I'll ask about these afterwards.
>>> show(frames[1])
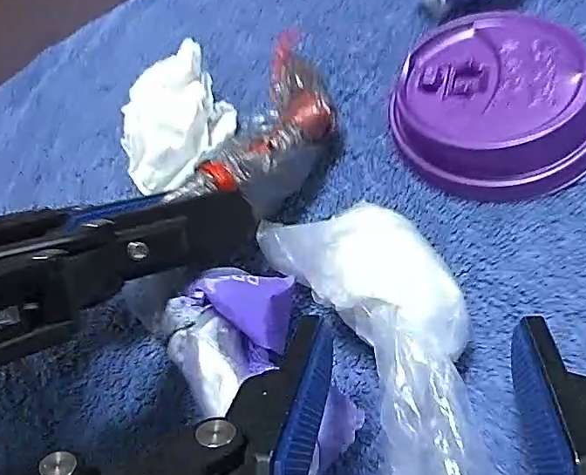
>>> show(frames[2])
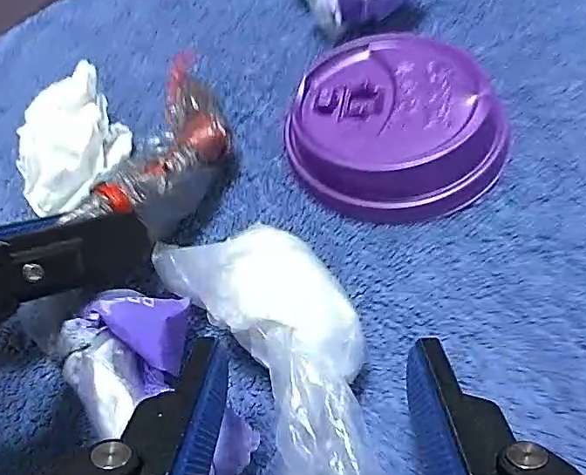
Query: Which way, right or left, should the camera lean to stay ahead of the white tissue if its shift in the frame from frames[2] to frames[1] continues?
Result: right
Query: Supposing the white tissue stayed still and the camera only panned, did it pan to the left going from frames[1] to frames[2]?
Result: no
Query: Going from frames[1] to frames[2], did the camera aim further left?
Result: no
